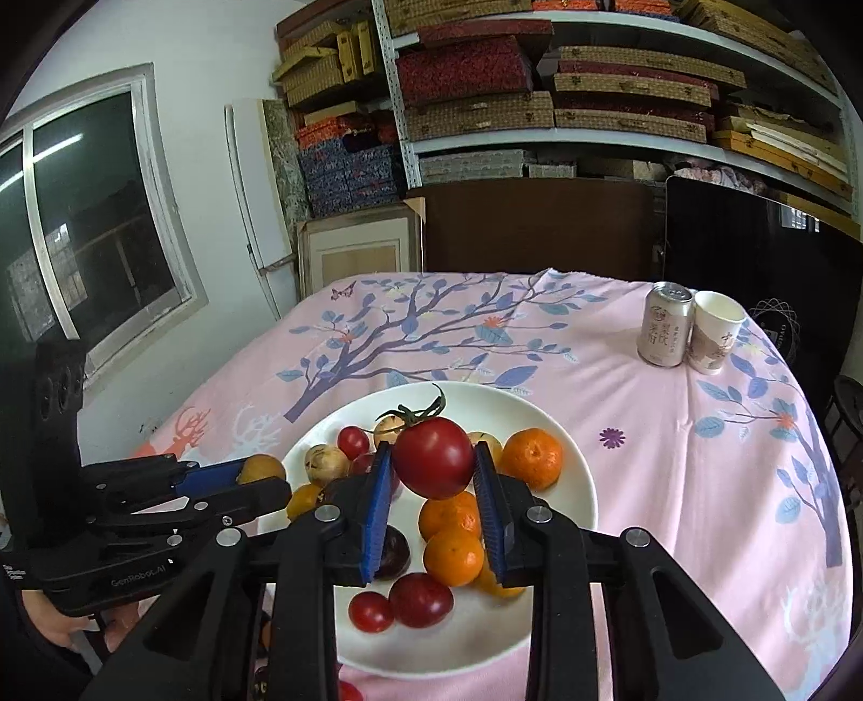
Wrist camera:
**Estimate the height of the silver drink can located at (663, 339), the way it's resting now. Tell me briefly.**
Its top is 0.086 meters up.

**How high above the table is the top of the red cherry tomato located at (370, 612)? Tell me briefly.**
Its top is 0.029 meters up.

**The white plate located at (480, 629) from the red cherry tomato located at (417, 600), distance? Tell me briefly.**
Approximately 0.048 meters.

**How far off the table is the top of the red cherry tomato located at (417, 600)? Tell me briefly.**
Its top is 0.039 meters up.

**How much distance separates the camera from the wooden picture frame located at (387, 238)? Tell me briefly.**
It's 1.224 meters away.

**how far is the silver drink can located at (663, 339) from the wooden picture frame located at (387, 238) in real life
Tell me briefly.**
Straight line: 1.116 meters.

